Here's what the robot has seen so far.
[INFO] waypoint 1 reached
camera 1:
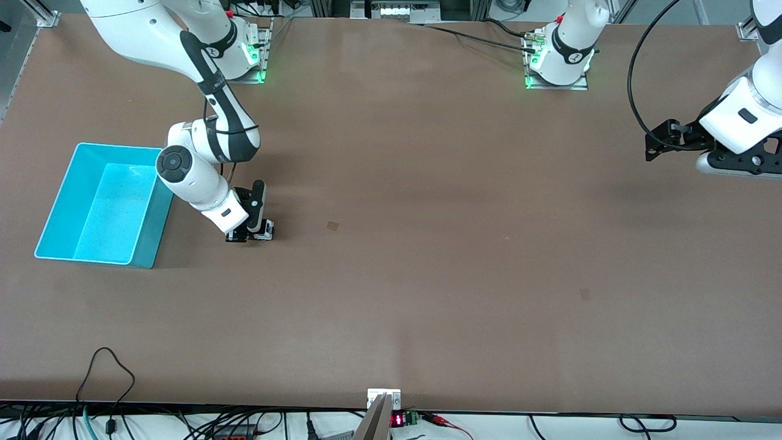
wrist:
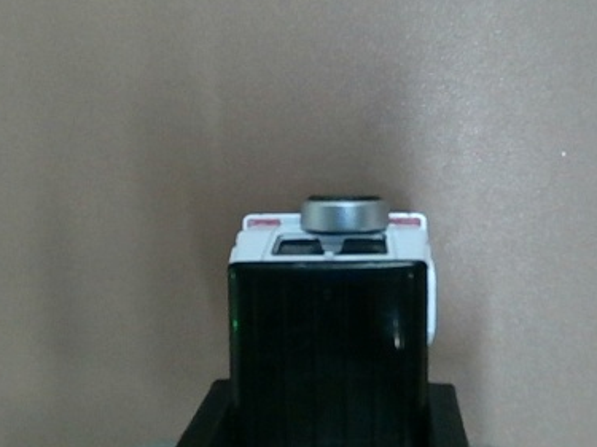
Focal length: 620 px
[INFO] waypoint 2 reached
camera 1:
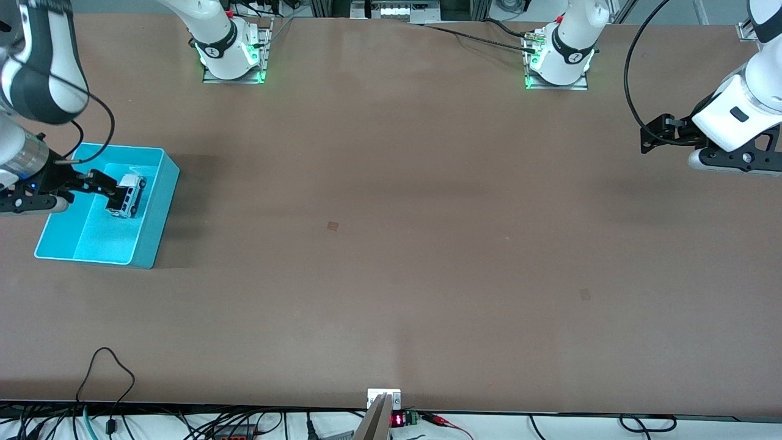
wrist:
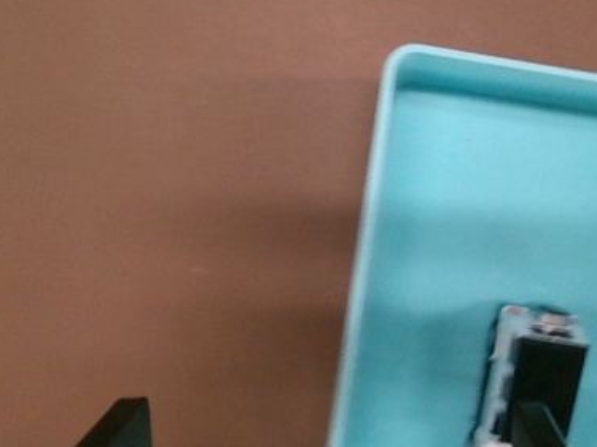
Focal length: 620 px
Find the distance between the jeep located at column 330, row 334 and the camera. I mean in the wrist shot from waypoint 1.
Depth: 5.2 inches.

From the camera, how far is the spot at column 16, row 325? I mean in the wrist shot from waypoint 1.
Approximately 7.4 inches.

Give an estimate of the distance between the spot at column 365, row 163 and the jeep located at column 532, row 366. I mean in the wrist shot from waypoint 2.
The distance is about 6.4 inches.

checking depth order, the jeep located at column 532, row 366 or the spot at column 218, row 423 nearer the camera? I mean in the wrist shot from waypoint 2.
Should be the jeep located at column 532, row 366.

